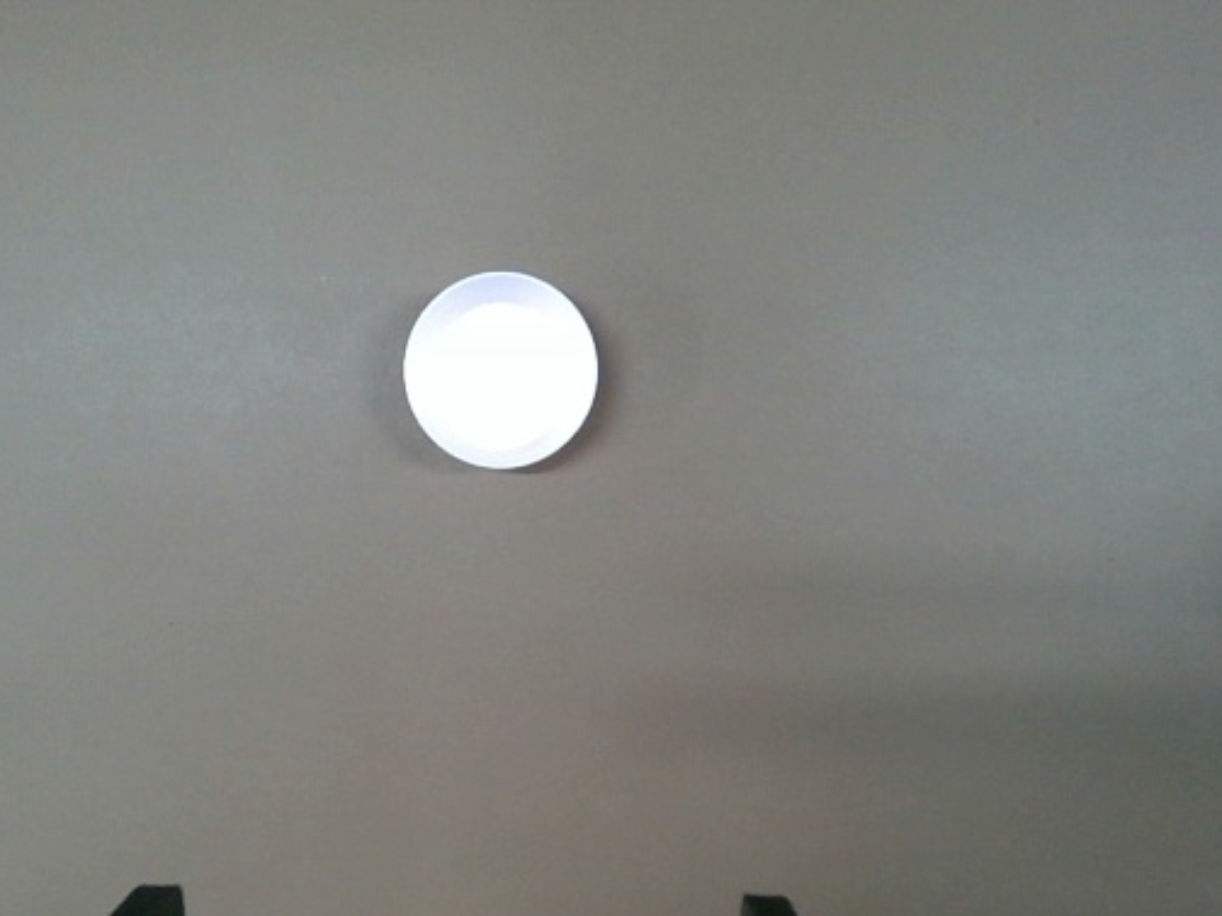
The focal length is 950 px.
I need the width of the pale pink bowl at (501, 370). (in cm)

Somewhere near 12.6 cm.

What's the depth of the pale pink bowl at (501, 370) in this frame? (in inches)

Roughly 24.4 in.

